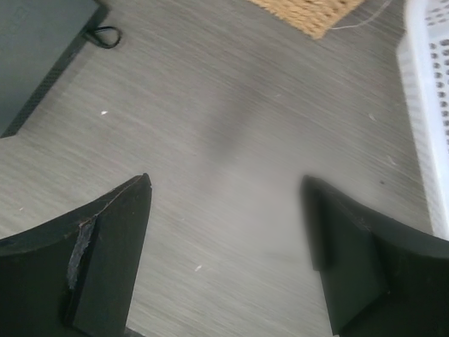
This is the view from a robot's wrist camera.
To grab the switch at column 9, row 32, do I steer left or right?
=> left
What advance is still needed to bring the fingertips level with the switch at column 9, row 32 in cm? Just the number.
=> 18.8
